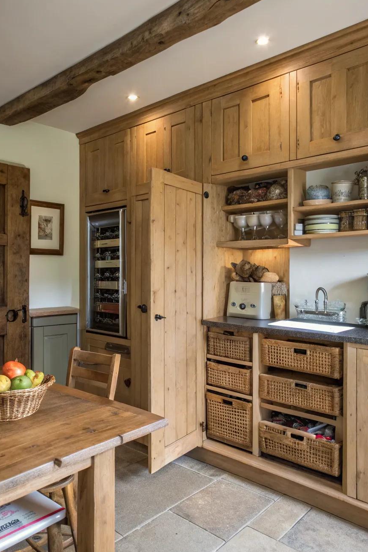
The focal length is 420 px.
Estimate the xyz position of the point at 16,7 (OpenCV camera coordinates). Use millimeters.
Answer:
(-865, -1380, 2221)

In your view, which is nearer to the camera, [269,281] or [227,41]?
[227,41]

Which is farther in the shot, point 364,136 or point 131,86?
point 131,86

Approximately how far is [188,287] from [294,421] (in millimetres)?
1101

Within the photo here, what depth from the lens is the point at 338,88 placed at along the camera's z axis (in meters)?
2.48

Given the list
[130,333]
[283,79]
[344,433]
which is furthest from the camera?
[130,333]

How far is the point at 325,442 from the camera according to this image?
7.53 ft

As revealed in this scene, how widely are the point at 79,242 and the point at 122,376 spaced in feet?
4.72

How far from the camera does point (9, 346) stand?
3.42m

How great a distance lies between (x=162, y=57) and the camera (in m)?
2.67

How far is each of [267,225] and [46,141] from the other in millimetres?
2249

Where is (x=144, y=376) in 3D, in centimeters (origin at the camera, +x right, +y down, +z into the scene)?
(-30, 77, 317)

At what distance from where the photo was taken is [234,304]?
9.90ft

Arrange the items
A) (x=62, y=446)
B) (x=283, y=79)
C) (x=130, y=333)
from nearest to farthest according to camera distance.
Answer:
(x=62, y=446), (x=283, y=79), (x=130, y=333)

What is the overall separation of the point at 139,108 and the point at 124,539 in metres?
3.05

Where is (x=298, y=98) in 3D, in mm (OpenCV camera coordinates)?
(707, -1090, 2639)

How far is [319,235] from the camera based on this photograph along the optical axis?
2.61 m

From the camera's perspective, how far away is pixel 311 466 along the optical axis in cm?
235

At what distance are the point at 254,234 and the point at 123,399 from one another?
167 cm

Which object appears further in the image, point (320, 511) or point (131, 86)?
point (131, 86)

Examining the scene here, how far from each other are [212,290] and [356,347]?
1.13 m

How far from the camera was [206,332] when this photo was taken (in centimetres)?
296

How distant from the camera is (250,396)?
2669 millimetres
